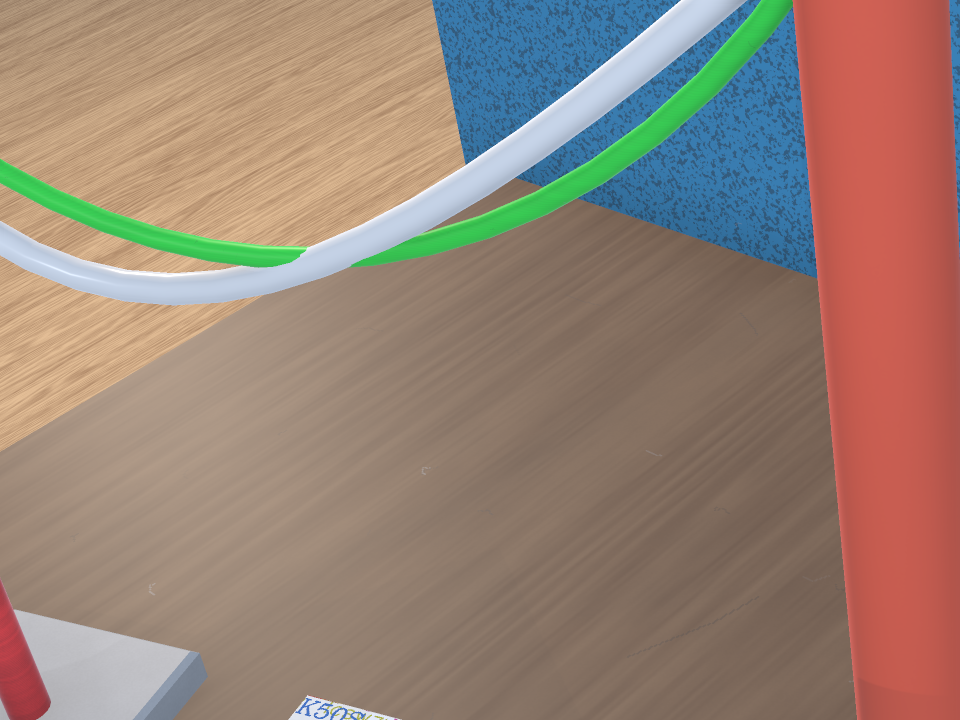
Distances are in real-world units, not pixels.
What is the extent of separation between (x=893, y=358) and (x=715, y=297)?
42.3 centimetres

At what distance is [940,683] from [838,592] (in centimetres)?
21.0

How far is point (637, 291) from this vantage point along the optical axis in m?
0.793

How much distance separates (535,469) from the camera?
699mm

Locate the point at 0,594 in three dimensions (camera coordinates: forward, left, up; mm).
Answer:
(583, 152, -75)

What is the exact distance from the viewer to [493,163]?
386 mm

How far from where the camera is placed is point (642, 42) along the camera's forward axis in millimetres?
354

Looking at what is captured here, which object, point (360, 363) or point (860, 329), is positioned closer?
point (860, 329)

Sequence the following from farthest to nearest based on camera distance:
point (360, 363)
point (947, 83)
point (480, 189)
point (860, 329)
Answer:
point (360, 363) → point (480, 189) → point (860, 329) → point (947, 83)

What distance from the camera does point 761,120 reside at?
75.4 cm

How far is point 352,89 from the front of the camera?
10.449ft

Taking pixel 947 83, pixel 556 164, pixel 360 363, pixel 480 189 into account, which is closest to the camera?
pixel 947 83

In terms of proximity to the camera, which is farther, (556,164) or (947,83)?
(556,164)

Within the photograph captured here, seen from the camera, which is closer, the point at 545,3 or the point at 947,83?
the point at 947,83

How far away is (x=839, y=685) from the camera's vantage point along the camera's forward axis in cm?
57.5

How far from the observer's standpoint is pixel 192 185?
9.769ft

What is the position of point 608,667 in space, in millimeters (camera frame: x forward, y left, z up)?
(601, -42, -101)

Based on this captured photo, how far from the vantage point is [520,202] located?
39.2 cm

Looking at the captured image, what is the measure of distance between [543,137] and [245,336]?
0.461m

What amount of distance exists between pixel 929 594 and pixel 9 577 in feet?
1.369

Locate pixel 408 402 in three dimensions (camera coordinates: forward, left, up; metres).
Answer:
(0.753, 0.029, -0.017)

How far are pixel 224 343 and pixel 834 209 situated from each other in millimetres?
509
